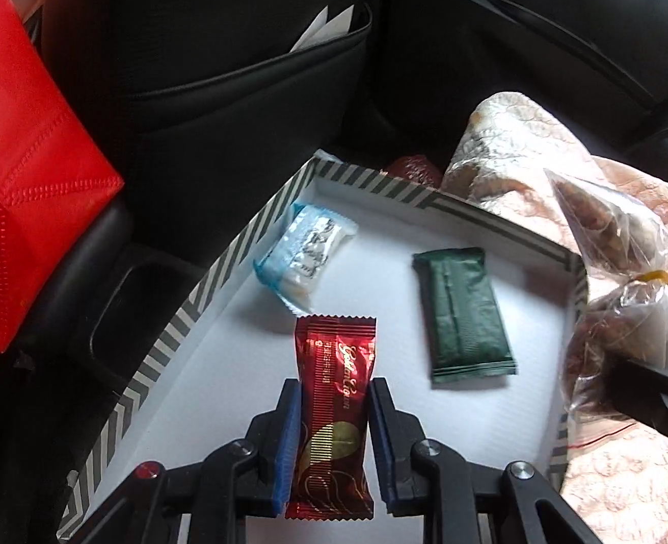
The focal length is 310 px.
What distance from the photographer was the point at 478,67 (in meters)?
0.457

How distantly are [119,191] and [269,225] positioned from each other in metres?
0.115

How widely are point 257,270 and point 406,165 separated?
561mm

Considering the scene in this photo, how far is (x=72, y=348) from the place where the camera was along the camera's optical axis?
164 mm

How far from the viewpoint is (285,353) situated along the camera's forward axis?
17.7cm

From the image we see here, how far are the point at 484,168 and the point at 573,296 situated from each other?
0.533ft

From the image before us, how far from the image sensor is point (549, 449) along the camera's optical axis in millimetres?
122

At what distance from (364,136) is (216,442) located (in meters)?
0.696

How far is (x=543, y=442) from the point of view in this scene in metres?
0.133

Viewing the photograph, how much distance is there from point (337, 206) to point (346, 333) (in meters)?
0.139

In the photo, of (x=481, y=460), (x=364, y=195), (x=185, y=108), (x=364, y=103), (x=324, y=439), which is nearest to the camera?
(x=324, y=439)

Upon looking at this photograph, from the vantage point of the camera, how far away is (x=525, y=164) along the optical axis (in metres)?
0.283

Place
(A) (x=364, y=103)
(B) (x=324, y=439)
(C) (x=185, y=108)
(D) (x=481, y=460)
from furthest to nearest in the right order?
(A) (x=364, y=103) → (C) (x=185, y=108) → (D) (x=481, y=460) → (B) (x=324, y=439)

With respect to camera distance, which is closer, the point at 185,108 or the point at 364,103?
the point at 185,108

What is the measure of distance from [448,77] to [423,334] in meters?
0.564

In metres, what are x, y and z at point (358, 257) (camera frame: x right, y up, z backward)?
(0.017, 0.010, -0.217)

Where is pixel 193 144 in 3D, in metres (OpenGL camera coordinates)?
(-0.098, 0.093, -0.194)

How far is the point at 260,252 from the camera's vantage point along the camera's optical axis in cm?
21.3

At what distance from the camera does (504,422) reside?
147mm

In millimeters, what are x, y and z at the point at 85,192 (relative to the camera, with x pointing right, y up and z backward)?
(-153, 54, -145)

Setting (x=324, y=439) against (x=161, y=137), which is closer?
(x=324, y=439)

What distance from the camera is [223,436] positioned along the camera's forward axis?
0.148 m

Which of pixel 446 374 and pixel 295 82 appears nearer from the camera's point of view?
pixel 446 374
